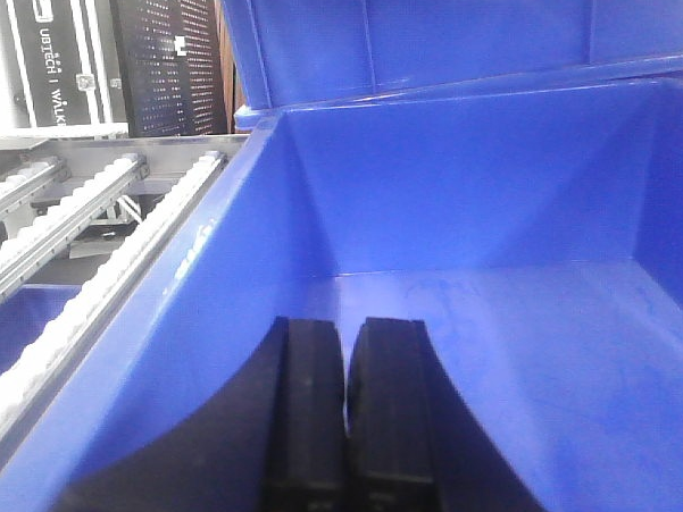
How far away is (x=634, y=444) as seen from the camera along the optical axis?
341 millimetres

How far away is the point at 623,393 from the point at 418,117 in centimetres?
26.0

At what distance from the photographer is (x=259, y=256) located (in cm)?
33.9

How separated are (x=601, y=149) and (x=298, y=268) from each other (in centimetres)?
27.9

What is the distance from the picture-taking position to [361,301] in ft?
1.64

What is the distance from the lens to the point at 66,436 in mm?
142

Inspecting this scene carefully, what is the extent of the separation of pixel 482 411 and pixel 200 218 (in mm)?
224

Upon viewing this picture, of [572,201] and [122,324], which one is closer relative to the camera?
[122,324]

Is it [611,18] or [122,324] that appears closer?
[122,324]

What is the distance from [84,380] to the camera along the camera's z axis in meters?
0.16

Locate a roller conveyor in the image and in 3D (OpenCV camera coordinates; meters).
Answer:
(84, 225), at (-0.364, -0.044, 0.795)

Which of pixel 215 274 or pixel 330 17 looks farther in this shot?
pixel 330 17

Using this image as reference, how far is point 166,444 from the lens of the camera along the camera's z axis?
0.07 m

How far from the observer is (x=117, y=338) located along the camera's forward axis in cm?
17.9

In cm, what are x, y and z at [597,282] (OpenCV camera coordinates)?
(22.2, 2.2, 49.8)

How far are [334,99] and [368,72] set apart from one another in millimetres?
39

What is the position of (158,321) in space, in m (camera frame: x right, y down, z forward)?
(-0.061, 0.022, 0.188)

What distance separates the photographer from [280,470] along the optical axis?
0.251 ft
